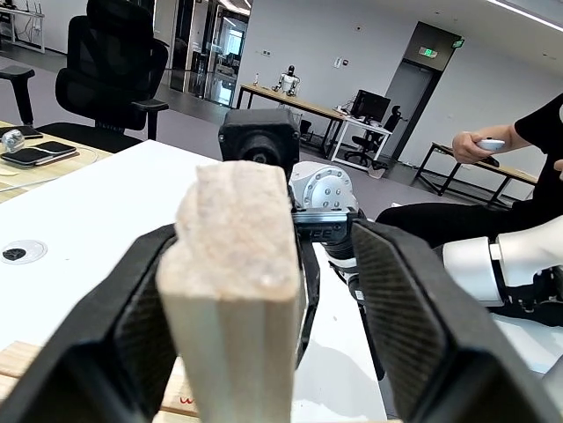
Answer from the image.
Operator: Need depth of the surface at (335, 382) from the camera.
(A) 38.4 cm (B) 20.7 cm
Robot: A
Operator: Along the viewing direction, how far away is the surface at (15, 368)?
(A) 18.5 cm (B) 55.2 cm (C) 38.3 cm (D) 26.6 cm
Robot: D
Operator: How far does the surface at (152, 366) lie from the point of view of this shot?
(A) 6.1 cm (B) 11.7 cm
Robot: A
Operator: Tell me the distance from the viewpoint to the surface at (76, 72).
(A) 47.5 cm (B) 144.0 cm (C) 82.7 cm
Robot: B
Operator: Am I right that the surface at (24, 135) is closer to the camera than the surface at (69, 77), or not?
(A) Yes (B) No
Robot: A
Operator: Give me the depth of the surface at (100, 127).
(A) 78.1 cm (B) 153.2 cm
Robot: B
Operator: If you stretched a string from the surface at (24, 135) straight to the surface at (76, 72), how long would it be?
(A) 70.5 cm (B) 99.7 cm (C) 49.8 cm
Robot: B
